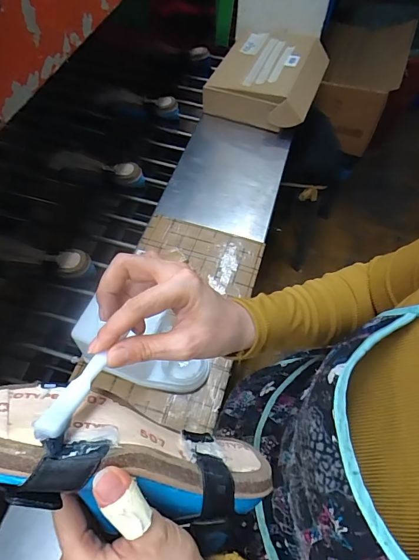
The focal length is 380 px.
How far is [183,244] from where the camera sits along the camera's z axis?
73.5 centimetres

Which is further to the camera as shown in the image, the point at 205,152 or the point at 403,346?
the point at 205,152

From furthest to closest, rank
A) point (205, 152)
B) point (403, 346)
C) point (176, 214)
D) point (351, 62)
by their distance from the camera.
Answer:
point (351, 62) → point (205, 152) → point (176, 214) → point (403, 346)

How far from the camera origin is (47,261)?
0.706 meters

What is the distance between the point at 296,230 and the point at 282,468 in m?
1.518

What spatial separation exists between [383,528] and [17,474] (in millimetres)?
187

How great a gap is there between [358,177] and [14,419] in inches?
81.58

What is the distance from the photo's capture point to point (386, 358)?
0.838 ft

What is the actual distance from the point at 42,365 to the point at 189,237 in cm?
51.4

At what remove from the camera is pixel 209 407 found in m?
0.575

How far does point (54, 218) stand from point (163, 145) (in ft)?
1.172

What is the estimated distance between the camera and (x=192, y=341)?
265 millimetres

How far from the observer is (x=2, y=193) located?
2.996 feet

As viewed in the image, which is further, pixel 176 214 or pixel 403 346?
pixel 176 214

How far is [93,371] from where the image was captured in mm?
236

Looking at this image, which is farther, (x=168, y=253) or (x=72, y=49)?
(x=168, y=253)

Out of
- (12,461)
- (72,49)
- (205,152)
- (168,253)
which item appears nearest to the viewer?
(12,461)

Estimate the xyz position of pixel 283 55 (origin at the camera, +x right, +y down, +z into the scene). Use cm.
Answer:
(19.9, -60.6, 101.2)

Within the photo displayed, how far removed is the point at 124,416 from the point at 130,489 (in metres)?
0.055

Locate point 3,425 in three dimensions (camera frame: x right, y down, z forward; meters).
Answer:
(-0.118, 0.083, 0.216)

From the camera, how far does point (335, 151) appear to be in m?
1.481

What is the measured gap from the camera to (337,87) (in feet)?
4.310

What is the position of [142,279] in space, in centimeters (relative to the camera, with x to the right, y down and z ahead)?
(-4.9, -0.1, 27.5)
